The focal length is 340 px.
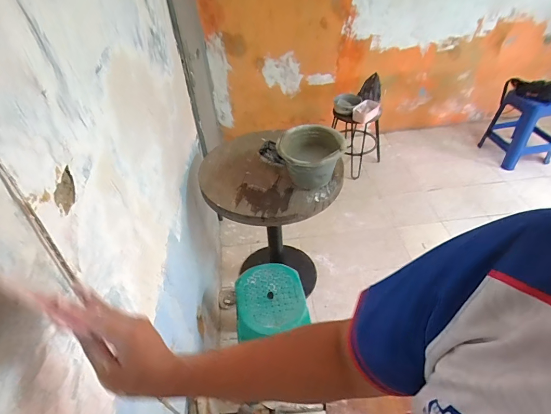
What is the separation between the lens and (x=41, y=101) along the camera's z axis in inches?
18.91

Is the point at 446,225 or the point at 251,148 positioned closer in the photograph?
the point at 251,148

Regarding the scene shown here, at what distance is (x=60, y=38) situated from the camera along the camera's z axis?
543 mm

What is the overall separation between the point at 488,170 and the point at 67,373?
2663 mm

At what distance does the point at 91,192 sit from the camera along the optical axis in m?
0.602

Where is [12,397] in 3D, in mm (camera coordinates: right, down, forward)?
(-295, 213, 382)

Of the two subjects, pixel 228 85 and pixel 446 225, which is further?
pixel 228 85

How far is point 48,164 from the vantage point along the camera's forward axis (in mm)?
485

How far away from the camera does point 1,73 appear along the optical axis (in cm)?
41.0

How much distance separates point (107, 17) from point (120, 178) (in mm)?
358

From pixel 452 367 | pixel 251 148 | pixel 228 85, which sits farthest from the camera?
pixel 228 85

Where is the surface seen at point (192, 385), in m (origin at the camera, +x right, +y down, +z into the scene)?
(-0.099, 0.214, 0.409)

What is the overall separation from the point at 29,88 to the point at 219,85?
2310 millimetres

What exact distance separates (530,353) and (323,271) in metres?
1.698

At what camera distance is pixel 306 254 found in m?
2.049

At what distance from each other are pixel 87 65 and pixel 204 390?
592 mm

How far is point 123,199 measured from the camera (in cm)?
73.4

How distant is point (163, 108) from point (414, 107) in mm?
2133

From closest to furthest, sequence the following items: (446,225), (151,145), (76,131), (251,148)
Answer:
1. (76,131)
2. (151,145)
3. (251,148)
4. (446,225)

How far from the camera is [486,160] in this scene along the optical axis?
2.458m

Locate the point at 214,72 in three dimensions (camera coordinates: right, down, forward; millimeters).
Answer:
(-448, -999, 2525)

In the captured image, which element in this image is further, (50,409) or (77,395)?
(77,395)

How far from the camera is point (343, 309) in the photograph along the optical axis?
5.834ft
